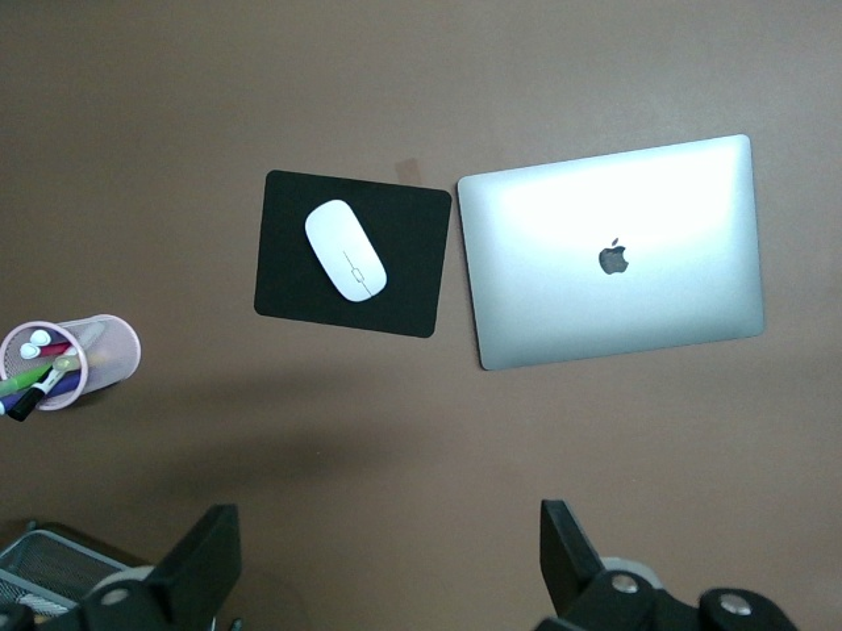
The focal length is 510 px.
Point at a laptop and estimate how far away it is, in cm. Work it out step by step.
Location: (621, 253)
Edges: (468, 273), (756, 234)
Apparent span = sqrt((756 - 468)**2 + (273 - 234)**2) = 291 px
Real span ~ 30.3 cm
Depth = focal length * real span / apparent span = 510 * 30.3 / 291 = 53.1 cm
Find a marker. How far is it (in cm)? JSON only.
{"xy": [30, 351], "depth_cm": 46.9}
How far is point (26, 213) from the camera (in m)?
0.582
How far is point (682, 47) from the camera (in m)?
0.516
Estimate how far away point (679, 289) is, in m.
0.538
